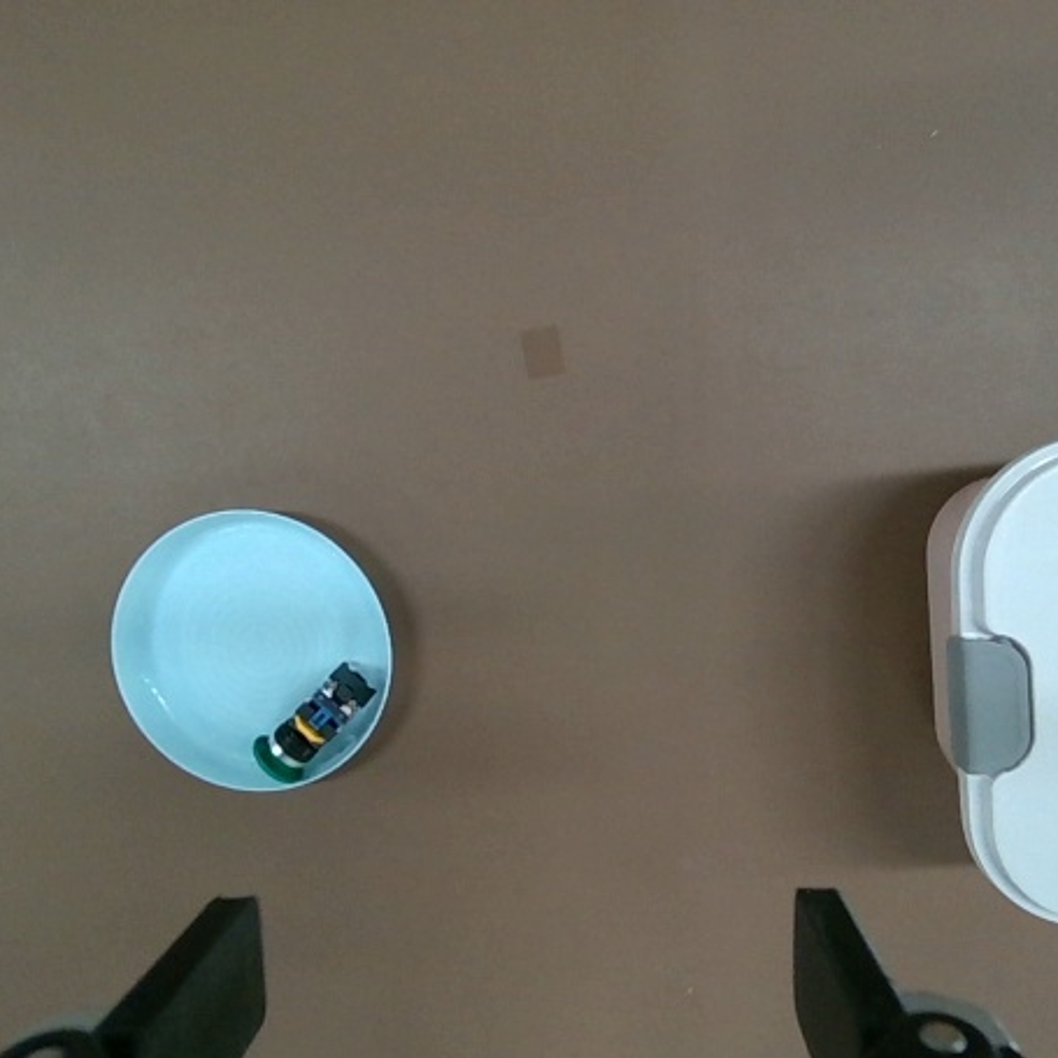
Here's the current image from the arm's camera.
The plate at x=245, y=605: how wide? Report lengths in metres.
0.184 metres
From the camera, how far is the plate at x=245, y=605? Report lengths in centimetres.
59.0 centimetres
